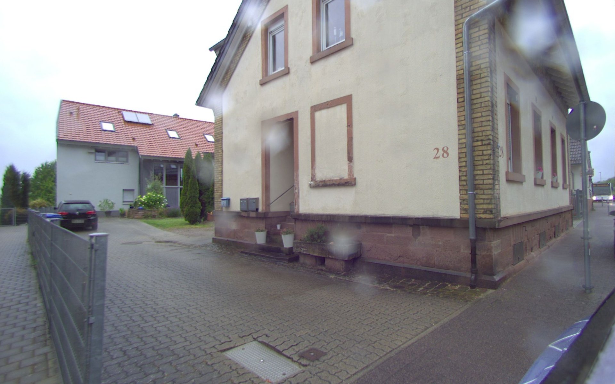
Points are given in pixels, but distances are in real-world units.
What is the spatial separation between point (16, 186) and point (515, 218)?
36.3m

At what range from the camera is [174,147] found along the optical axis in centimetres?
2883

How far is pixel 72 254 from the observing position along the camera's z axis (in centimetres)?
814

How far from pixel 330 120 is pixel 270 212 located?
3.41 meters

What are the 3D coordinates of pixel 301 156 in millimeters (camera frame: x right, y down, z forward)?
(-53, -826, 8628)

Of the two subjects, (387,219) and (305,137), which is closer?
(387,219)

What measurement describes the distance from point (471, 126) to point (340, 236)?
11.1 feet

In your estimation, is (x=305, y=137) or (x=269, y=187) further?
(x=269, y=187)

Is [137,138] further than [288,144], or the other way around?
[137,138]

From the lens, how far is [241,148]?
10.7 metres

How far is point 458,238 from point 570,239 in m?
7.28

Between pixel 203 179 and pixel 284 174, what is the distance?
10.6 metres

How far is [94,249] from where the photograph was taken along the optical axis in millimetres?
10031

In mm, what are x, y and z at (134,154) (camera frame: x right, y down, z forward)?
(-14481, -2822, 27255)

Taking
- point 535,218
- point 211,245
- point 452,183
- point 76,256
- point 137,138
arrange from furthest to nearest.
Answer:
point 137,138
point 211,245
point 76,256
point 535,218
point 452,183

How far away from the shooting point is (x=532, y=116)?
7918 millimetres

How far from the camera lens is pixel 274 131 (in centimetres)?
1006

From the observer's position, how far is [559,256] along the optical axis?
743 centimetres

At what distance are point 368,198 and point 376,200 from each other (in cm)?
21

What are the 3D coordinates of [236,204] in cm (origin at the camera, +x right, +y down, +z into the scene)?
(-229, 55, 1084)

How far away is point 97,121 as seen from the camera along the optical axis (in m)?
27.6

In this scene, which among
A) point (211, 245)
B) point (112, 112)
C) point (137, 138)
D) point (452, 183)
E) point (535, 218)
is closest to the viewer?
point (452, 183)

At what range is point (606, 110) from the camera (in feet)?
15.5
